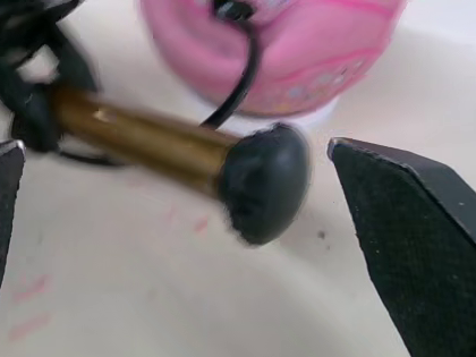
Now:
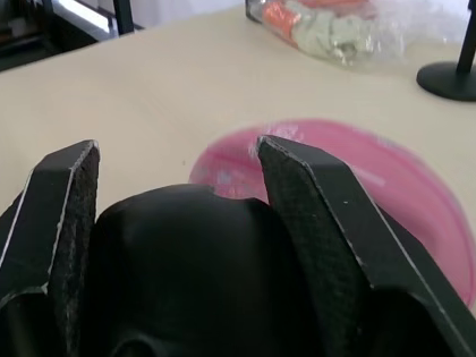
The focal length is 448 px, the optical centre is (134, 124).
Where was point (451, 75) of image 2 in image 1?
out of view
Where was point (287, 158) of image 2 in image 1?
on the gripper
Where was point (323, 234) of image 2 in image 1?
on the gripper
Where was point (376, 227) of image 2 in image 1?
on the gripper
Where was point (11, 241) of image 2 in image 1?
on the gripper
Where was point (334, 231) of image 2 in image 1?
on the gripper
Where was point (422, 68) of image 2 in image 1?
out of view
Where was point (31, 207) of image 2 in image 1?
on the gripper
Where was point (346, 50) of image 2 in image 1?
out of view
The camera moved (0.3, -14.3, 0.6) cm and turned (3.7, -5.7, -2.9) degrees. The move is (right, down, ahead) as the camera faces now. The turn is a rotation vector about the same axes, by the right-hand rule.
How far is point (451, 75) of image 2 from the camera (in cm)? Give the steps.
Same point in image 1: out of view, so can't triangulate
Estimated depth ≈ 56.0 cm
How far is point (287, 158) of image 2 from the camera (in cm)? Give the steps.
Same point in image 1: it moves with the camera, so can't triangulate
Estimated depth ≈ 7.9 cm
